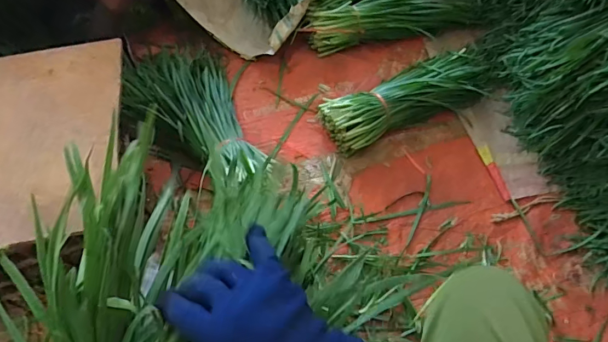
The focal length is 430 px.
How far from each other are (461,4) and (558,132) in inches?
15.77

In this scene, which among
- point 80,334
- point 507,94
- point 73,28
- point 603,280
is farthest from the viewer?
point 73,28

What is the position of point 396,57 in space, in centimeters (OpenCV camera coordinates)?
(23.1, -28.4, 108.2)

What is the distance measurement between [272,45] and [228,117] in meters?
0.22

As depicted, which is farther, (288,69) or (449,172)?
(288,69)

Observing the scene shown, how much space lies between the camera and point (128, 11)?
3.070 ft

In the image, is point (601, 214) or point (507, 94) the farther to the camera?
point (507, 94)

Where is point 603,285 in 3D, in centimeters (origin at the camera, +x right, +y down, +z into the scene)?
(56.1, 21.4, 80.9)

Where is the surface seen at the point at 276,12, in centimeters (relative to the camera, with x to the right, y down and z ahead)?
(-6.8, -38.9, 106.6)

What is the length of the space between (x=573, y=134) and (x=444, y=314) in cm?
57.8

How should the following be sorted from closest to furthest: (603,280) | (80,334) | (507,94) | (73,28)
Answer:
1. (80,334)
2. (603,280)
3. (507,94)
4. (73,28)

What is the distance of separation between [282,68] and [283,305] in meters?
0.83

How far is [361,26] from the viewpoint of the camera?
105.7 centimetres

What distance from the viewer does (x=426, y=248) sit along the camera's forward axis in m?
0.86

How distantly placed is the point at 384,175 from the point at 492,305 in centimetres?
49.4

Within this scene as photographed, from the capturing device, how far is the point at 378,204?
91.1cm

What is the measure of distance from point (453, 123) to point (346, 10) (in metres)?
0.38

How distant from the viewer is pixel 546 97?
885 mm

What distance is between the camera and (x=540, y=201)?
89.2 centimetres

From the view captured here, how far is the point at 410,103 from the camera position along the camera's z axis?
0.93 m

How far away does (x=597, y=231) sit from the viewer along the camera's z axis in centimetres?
84.2

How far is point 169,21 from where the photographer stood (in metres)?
1.07

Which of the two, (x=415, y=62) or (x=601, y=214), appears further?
(x=415, y=62)
